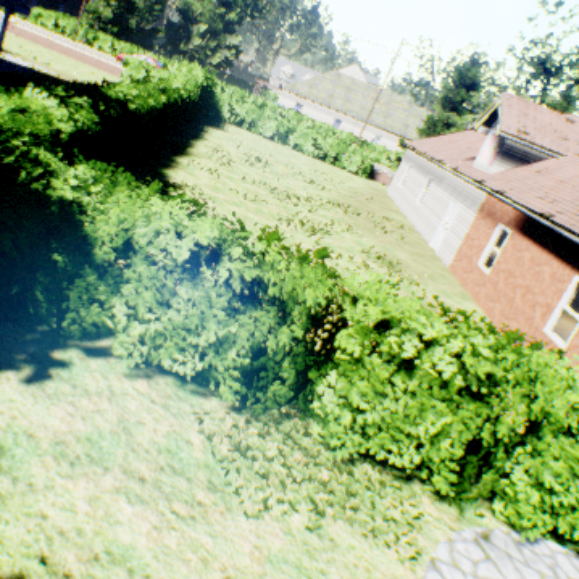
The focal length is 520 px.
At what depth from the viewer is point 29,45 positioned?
3241 centimetres

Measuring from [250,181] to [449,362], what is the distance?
49.5 feet

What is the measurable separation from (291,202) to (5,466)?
1630cm

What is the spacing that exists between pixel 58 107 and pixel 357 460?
27.5ft

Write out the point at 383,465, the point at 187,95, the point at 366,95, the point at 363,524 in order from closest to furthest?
the point at 363,524, the point at 383,465, the point at 187,95, the point at 366,95

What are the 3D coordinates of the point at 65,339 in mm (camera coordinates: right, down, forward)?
(-3065, 643, 6969)

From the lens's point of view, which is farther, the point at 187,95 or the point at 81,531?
the point at 187,95

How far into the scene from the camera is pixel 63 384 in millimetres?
6244

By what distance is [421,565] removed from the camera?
21.2 feet

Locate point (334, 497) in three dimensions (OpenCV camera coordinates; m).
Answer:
(0.48, 2.34, 6.63)

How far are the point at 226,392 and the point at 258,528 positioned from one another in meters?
1.66

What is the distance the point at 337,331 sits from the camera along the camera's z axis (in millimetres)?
7659

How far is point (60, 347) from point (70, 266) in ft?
3.66

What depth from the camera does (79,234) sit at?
20.1 ft

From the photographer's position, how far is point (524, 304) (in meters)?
15.1

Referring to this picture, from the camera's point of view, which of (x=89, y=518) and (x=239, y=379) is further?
(x=239, y=379)

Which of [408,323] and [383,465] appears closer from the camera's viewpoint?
[408,323]

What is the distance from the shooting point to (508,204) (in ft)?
55.1

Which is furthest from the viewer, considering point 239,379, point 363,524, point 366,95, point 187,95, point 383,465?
point 366,95

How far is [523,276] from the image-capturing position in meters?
15.6

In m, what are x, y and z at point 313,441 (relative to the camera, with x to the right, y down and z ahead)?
(0.28, 1.96, 7.49)

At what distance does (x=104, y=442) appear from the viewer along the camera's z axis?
19.0 feet

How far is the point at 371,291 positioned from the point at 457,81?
105 ft
